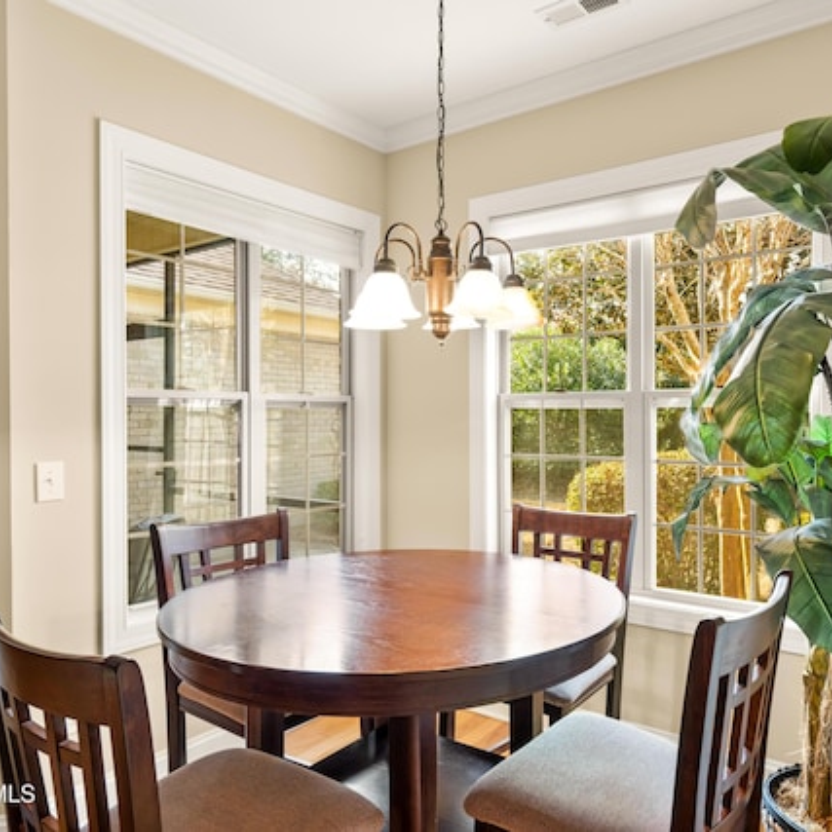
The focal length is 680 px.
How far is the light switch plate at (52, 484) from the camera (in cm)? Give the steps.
Opposite edges: (50, 461), (50, 502)
Actual size ≈ 13.9 cm
Size in pixels = 502 − 461 = 41 px
Depth = focal length × actual size / size in pixels = 680 × 13.9 / 41 = 230.5 cm
